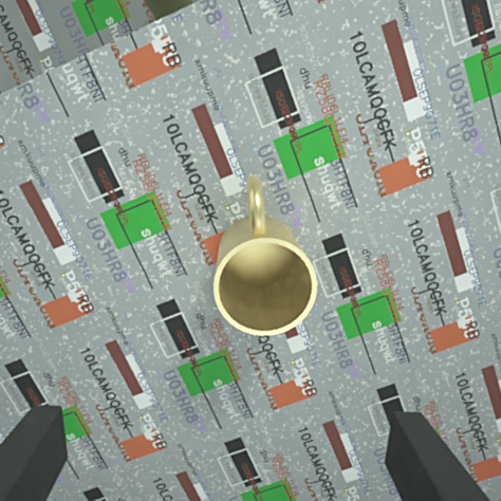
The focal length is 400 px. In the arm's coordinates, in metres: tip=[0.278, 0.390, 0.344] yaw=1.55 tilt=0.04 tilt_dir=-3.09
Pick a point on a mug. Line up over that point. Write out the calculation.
Mug: at (262, 272)
Spot straight below the gripper: (232, 218)
Offset right in the image ≈ 0.027 m
Offset up in the image ≈ -0.046 m
Image right, in the arm's axes = (cos(yaw), sin(yaw)) = (cos(1.55), sin(1.55)) = (0.021, 1.000)
Image up, in the arm's axes = (-sin(yaw), cos(yaw)) = (-1.000, 0.021)
Move = offset right × image right + offset up × image up = 0.027 × (0.021, 1.000) + (-0.046) × (-1.000, 0.021) = (0.047, 0.026) m
Goal = tip + move = (0.278, 0.390) + (0.047, 0.026) = (0.325, 0.416) m
Distance to move = √(0.047² + 0.026²) = 0.054 m
Lined up before moving (within 0.02 m)? 0.054 ≥ 0.02, so no
